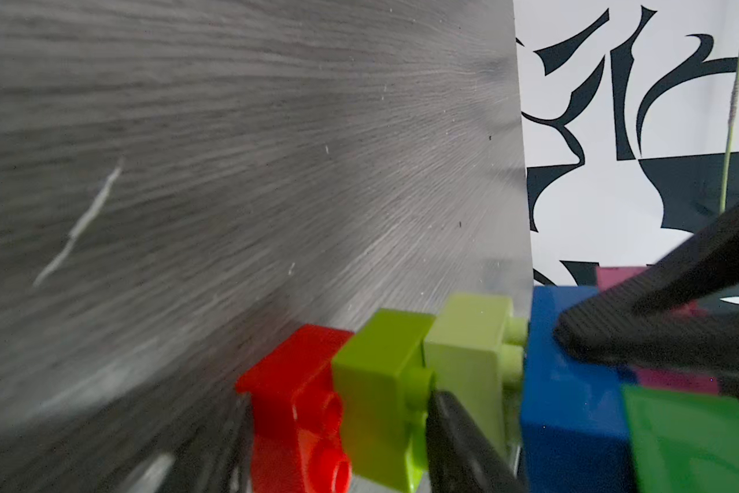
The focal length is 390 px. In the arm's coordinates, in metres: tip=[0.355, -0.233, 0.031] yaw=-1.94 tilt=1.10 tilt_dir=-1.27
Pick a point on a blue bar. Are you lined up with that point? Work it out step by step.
Blue bar: pixel (563, 435)
Where the gripper would land if lowered straight down: (323, 421)
Gap right in the picture ~ 0.009 m
Gap up in the picture ~ 0.005 m, after correcting for the viewing angle (in raw pixels, the point is below the landing spot)
Picture right, in the arm's axes = (cos(yaw), sin(yaw)) = (cos(-1.94), sin(-1.94)) = (-0.361, -0.933)
Picture up, in the arm's axes = (-sin(yaw), cos(yaw)) = (0.933, -0.361)
Move = gap right * picture right + gap up * picture up = 0.009 * (-0.361, -0.933) + 0.005 * (0.933, -0.361) = (0.001, -0.010) m
Goal = tip + move = (0.355, -0.233) + (0.001, -0.010) = (0.356, -0.243) m
Distance to move = sqrt(0.001**2 + (-0.010)**2) = 0.010 m
Lined up (within 0.02 m)? 0.010 < 0.02, so yes
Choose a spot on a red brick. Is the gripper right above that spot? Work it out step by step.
Red brick: pixel (292, 416)
Where the gripper would land if lowered straight down: (323, 421)
Gap right in the picture ~ -0.014 m
Gap up in the picture ~ 0.006 m
Picture right, in the arm's axes = (cos(yaw), sin(yaw)) = (cos(-1.94), sin(-1.94)) = (-0.361, -0.933)
Picture up, in the arm's axes = (-sin(yaw), cos(yaw)) = (0.933, -0.361)
Move = gap right * picture right + gap up * picture up = -0.014 * (-0.361, -0.933) + 0.006 * (0.933, -0.361) = (0.011, 0.011) m
Goal = tip + move = (0.355, -0.233) + (0.011, 0.011) = (0.366, -0.222) m
Distance to move = sqrt(0.011**2 + 0.011**2) = 0.016 m
Lined up (within 0.02 m)? 0.016 < 0.02, so yes
